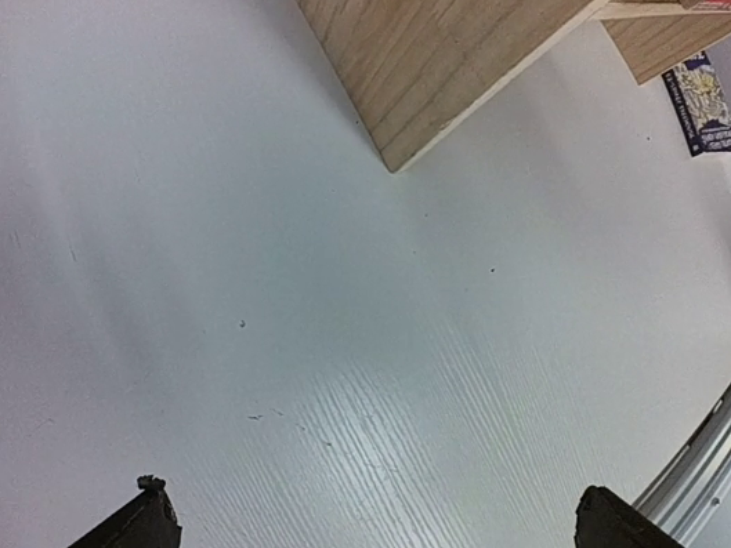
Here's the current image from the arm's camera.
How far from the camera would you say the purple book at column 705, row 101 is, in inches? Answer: 20.2
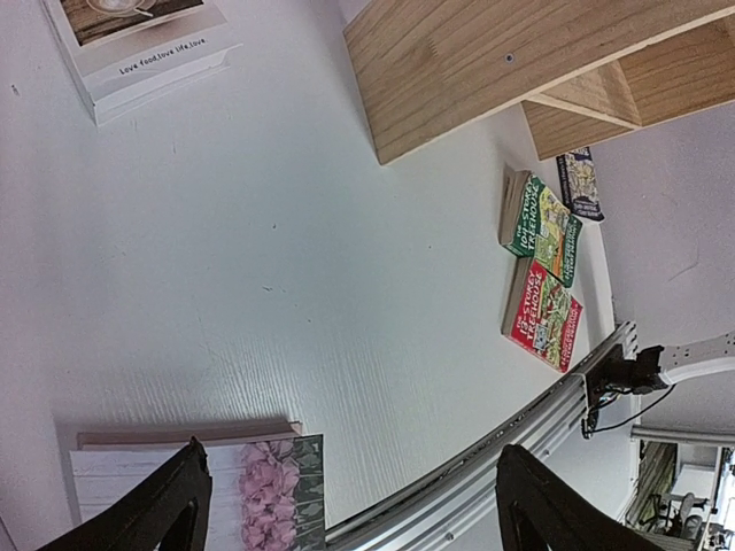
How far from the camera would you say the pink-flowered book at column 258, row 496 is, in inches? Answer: 11.5
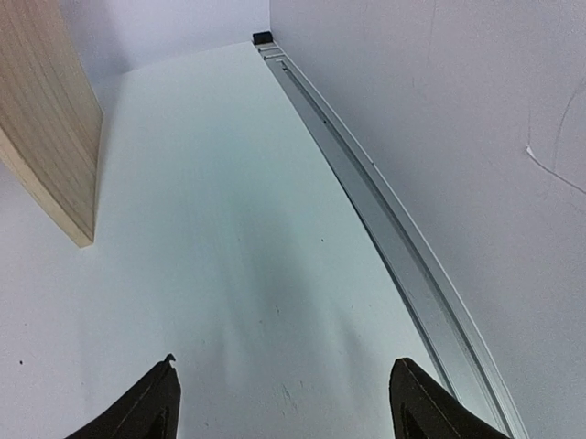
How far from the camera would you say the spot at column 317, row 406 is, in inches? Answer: 6.4
